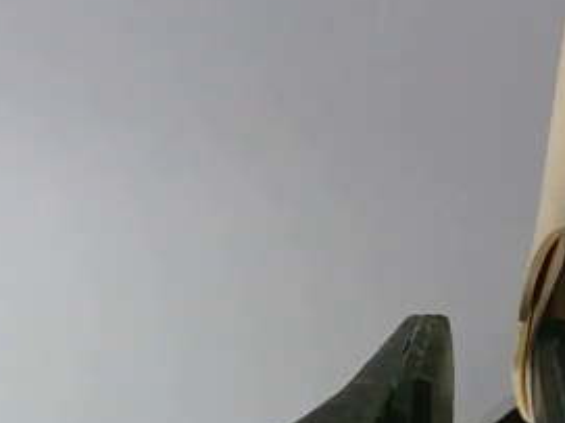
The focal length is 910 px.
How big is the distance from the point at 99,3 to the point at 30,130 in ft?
0.36

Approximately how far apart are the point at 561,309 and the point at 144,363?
2.164 ft

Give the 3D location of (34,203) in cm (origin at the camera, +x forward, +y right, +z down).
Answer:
(73.1, -17.4, -0.6)

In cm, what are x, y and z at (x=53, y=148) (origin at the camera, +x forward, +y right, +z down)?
(71.2, -15.7, -4.5)

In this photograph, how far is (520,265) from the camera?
0.66 m

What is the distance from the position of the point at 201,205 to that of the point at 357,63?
0.16 meters

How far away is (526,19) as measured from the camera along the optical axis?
1.957 ft

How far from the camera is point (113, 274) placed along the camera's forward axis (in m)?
0.74

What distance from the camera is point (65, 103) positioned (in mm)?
696

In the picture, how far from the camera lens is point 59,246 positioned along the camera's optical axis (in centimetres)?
74.1

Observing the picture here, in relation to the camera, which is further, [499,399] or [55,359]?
[55,359]

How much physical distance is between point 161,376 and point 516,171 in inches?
12.99

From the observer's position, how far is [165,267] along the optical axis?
728 millimetres

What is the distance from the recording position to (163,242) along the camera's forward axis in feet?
2.36

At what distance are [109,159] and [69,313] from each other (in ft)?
0.44

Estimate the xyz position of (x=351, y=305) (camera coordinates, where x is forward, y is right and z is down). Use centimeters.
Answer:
(70.5, 5.4, 7.2)

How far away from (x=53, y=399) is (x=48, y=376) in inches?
0.84

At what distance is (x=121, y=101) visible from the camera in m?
0.69

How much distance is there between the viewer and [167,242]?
72.0cm
